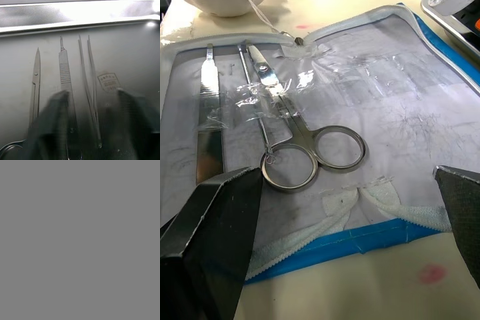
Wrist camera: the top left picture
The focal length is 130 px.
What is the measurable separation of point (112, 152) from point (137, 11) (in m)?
0.17

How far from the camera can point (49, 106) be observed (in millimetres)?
75

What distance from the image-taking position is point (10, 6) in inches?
5.39

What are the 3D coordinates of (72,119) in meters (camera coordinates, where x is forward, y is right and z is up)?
(0.099, -0.006, -0.030)

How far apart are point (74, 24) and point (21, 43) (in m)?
0.06

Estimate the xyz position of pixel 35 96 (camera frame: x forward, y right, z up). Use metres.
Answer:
(0.110, -0.037, -0.014)

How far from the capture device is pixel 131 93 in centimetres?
11.3

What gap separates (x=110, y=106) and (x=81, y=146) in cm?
3.7

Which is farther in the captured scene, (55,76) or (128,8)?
(128,8)

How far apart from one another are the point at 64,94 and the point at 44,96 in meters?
0.02

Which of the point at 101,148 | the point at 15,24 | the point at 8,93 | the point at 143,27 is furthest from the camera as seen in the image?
the point at 143,27

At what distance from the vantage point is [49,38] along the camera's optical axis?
0.14 metres

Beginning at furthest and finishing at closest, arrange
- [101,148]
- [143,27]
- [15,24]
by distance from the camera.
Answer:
[143,27]
[15,24]
[101,148]

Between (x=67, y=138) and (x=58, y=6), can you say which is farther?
(x=58, y=6)

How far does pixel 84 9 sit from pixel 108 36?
0.04 metres

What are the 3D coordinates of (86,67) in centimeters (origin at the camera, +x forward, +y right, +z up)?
(12.8, 0.7, 1.3)

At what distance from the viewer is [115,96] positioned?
11.1 cm

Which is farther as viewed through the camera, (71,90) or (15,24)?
(15,24)

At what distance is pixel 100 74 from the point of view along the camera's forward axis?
0.406ft

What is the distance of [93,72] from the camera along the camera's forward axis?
0.410 feet

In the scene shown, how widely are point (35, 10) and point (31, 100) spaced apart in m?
0.10

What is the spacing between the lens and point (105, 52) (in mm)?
140

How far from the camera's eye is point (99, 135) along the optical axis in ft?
0.31
